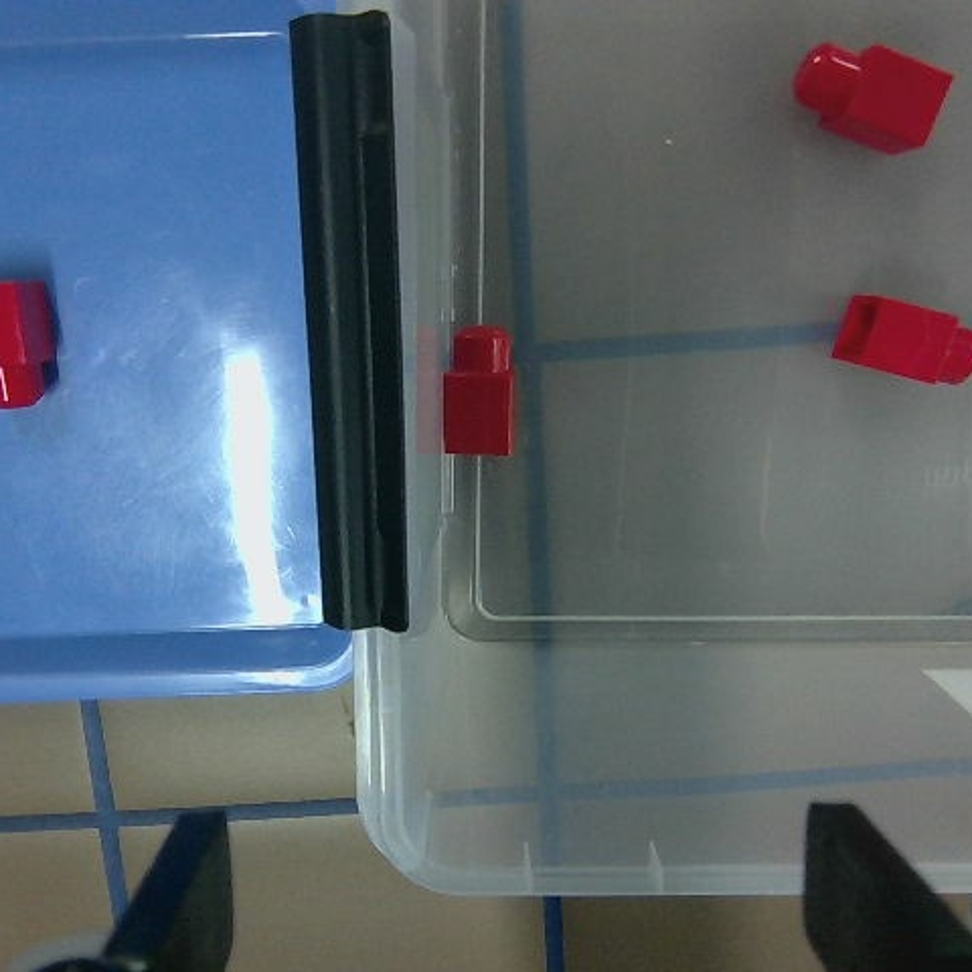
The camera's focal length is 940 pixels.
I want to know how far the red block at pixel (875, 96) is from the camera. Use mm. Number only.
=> 396
